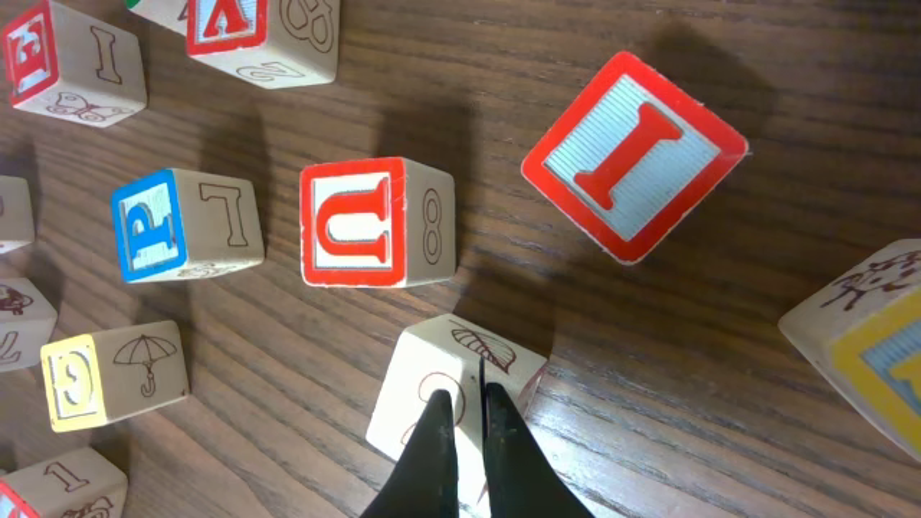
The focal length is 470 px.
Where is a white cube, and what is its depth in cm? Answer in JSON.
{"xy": [26, 311], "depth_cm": 19.9}
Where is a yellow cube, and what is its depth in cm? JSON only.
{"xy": [852, 328], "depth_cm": 7.5}
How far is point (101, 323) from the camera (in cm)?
19.6
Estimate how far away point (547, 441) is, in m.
0.124
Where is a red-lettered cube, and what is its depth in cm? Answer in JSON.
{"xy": [376, 202], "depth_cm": 10.8}
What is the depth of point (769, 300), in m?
0.105
